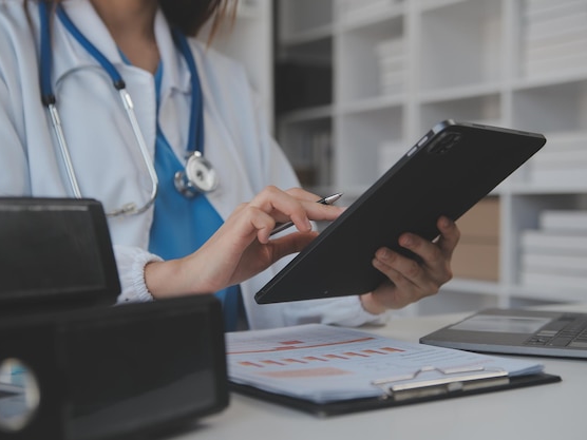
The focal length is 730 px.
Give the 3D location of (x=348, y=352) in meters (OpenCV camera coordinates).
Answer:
(0.06, 0.14, 0.75)

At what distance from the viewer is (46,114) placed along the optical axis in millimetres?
1175

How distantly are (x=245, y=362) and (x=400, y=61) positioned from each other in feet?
8.35

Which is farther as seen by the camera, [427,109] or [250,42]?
[427,109]

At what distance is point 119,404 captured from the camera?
442mm

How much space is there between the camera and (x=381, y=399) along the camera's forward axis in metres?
0.59

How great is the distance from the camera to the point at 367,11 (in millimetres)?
3145

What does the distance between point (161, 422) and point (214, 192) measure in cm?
85

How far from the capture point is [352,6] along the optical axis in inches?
128

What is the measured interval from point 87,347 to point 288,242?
63 cm

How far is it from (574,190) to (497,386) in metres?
1.88

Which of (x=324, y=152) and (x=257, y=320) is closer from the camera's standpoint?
(x=257, y=320)

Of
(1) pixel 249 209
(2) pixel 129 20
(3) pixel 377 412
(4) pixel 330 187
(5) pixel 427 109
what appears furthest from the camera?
(4) pixel 330 187

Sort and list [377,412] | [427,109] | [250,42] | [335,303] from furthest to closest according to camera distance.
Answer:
[427,109] > [250,42] > [335,303] > [377,412]

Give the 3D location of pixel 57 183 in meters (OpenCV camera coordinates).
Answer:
(-0.36, -0.06, 1.12)

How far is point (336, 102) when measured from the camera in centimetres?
335

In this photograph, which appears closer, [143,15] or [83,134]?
[83,134]

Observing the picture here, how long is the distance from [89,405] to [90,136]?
841 mm

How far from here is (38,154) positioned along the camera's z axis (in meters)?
1.12

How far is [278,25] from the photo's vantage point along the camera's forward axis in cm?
374

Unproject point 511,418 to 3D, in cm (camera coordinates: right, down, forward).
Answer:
(17, 16, 58)

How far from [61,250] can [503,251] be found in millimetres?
2288

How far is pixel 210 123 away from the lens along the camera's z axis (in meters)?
1.40
